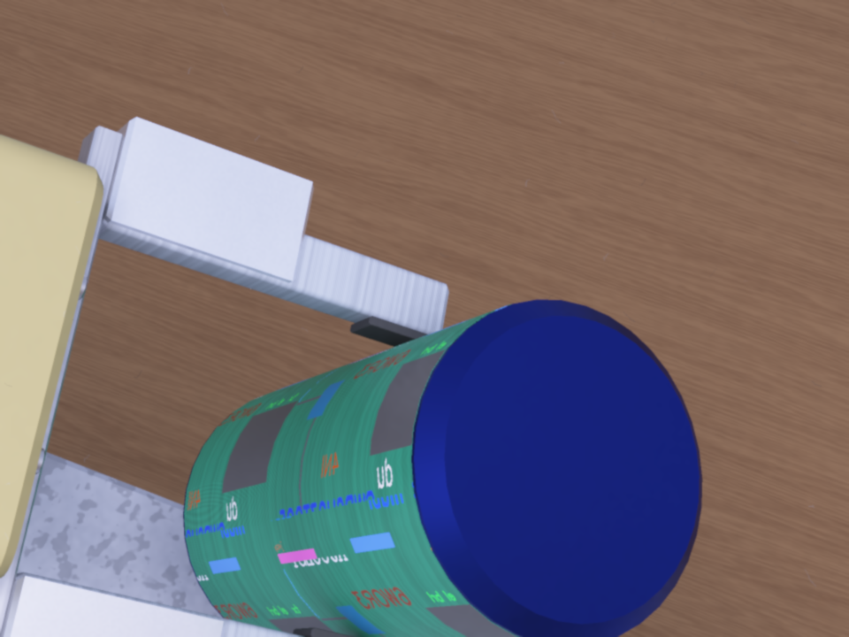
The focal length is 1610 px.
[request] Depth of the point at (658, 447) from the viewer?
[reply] 312 millimetres
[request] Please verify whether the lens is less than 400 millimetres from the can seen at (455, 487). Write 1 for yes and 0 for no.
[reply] 1
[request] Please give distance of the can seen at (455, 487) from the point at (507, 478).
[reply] 11 millimetres
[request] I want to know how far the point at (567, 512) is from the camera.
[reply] 298 millimetres
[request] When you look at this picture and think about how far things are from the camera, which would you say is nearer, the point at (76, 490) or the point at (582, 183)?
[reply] the point at (76, 490)
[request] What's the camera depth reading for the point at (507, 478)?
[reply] 293 millimetres
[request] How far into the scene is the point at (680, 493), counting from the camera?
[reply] 312 millimetres
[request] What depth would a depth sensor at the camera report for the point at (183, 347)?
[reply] 1348 millimetres
